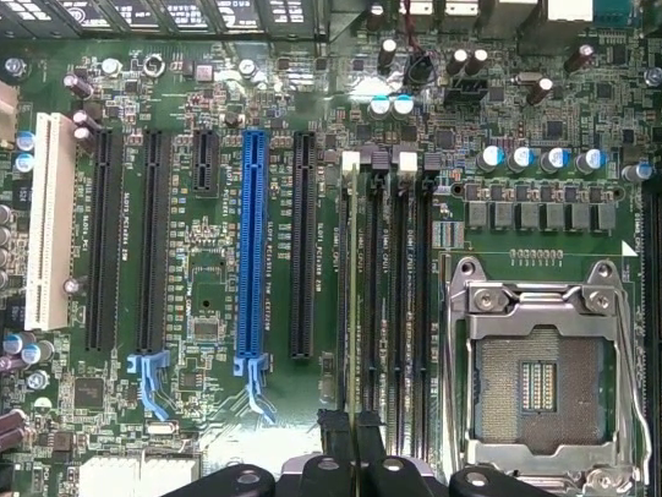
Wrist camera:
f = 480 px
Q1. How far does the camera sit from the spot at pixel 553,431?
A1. That's 191 mm.

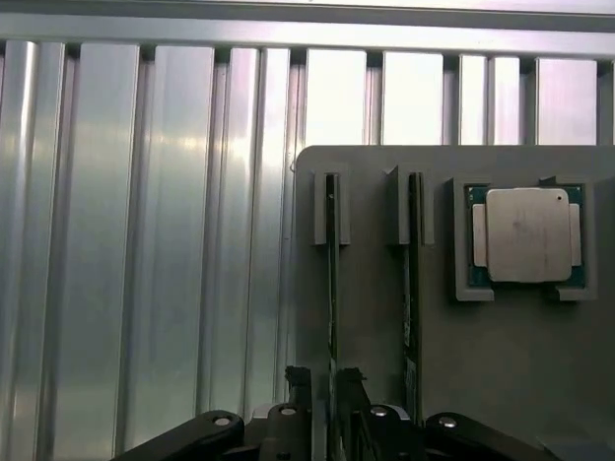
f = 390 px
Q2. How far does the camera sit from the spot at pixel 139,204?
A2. That's 199 mm.

